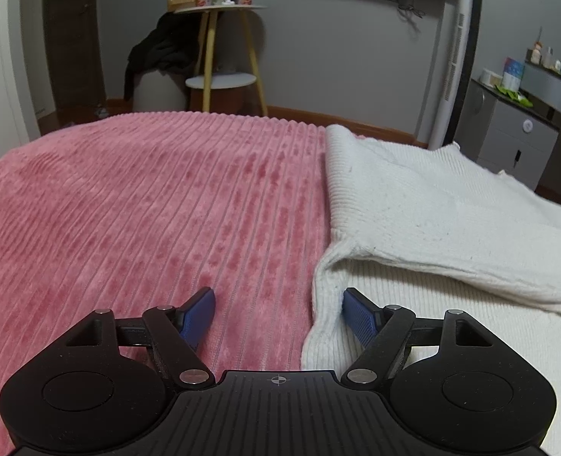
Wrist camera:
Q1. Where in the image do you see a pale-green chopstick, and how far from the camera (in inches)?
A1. Pale-green chopstick not visible

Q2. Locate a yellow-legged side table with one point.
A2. column 209, row 53

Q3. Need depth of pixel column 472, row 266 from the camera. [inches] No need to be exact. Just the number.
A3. 6

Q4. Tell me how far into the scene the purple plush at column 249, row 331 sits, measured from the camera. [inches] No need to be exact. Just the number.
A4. Not in frame

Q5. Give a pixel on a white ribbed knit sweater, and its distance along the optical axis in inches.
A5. column 440, row 217, 8 in

